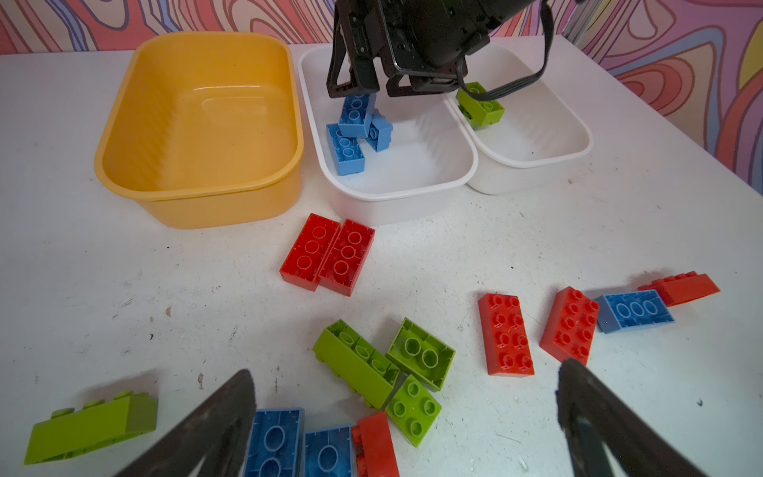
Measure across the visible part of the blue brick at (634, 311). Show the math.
True span ≈ 3.8 cm
Edges: (632, 292), (636, 328)
Apparent span = √((636 − 632)² + (328 − 292)²) = 36 px
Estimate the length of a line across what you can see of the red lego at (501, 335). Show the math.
True span ≈ 3.7 cm
Edges: (483, 338), (525, 332)
Apparent span = √((525 − 483)² + (338 − 332)²) = 42 px
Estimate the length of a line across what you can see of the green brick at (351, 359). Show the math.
True span ≈ 6.4 cm
Edges: (321, 333), (390, 392)
Apparent span = √((390 − 321)² + (392 − 333)²) = 91 px
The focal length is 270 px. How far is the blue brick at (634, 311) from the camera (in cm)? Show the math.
Distance = focal length × true span / apparent span = 270 × 3.8 / 36 = 28.5 cm
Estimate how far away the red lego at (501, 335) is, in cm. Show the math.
Distance = focal length × true span / apparent span = 270 × 3.7 / 42 = 23.8 cm
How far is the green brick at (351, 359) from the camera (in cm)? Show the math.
Distance = focal length × true span / apparent span = 270 × 6.4 / 91 = 19.0 cm
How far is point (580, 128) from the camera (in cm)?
33.5
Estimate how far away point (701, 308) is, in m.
0.30
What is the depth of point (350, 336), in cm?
21.9
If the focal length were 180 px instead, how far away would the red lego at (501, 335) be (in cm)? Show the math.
Distance = focal length × true span / apparent span = 180 × 3.7 / 42 = 15.9 cm
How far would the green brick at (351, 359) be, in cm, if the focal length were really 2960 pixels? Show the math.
Distance = focal length × true span / apparent span = 2960 × 6.4 / 91 = 208.2 cm
